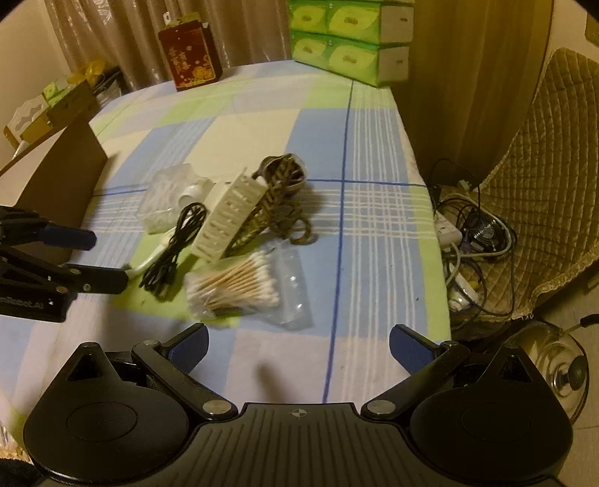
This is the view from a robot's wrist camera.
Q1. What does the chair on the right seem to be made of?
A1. It seems to be made of a woven, wicker-like material.

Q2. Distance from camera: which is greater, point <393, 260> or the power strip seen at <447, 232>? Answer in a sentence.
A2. The power strip seen at <447, 232> is further.

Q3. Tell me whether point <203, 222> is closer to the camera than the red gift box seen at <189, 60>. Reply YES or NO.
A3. YES

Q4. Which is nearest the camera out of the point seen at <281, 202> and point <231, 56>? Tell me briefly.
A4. The point seen at <281, 202>.

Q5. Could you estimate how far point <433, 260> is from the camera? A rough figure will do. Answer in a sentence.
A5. It's about 24 cm away.

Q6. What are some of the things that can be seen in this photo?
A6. There is a table with a checked cloth, a bag of cotton swabs, cables, a white power strip, a red box, green packages, a woven chair and a glass lid.

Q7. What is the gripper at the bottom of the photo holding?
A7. Nothing

